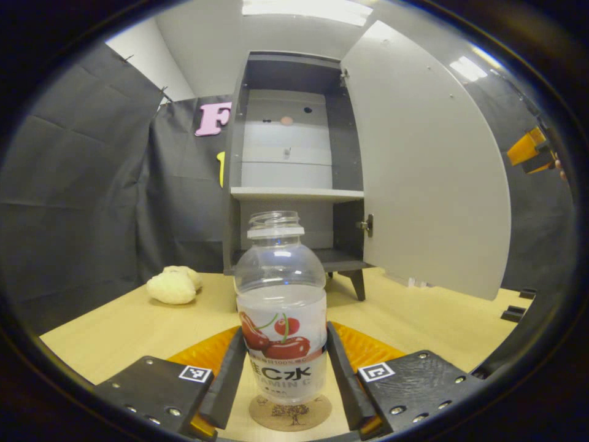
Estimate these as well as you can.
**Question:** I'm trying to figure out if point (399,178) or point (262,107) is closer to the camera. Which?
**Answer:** point (399,178)

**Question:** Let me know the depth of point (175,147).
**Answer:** ~0.979 m

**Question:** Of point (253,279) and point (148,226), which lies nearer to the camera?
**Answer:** point (253,279)

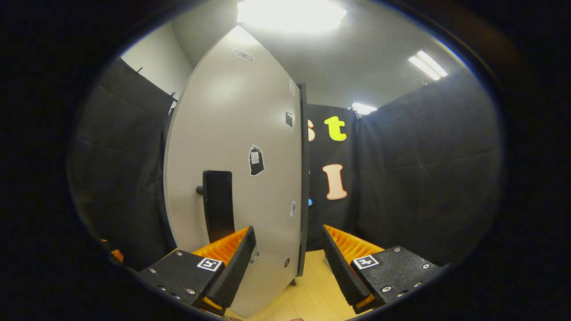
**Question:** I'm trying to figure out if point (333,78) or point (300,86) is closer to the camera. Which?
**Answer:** point (300,86)

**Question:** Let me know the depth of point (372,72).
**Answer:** ~1.496 m

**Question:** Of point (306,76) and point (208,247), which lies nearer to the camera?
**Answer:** point (208,247)

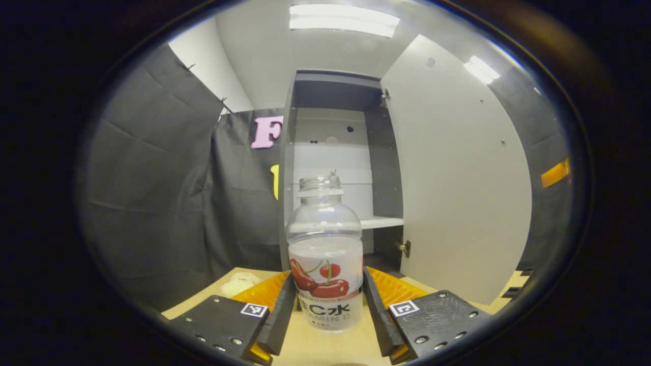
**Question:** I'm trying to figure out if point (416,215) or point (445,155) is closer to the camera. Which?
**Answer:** point (445,155)

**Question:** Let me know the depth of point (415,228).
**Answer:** ~0.390 m

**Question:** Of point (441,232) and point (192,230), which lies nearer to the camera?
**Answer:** point (441,232)

